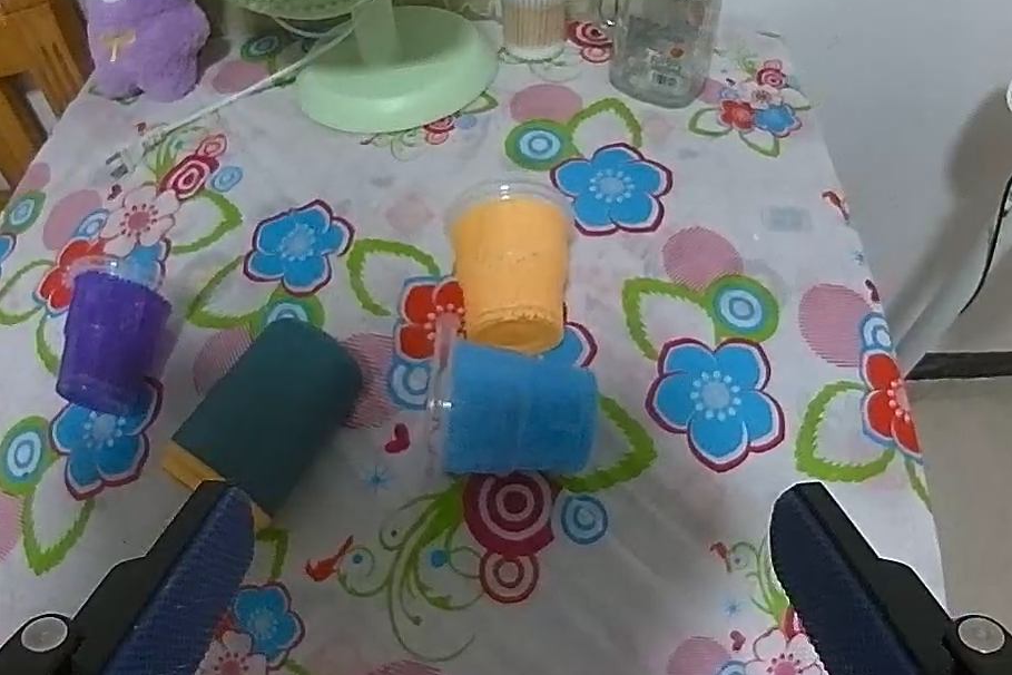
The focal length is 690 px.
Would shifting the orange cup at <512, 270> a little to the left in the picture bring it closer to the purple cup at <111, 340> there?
Yes
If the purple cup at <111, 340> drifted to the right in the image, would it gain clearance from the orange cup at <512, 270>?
No
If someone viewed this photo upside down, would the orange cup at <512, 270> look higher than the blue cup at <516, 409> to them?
No
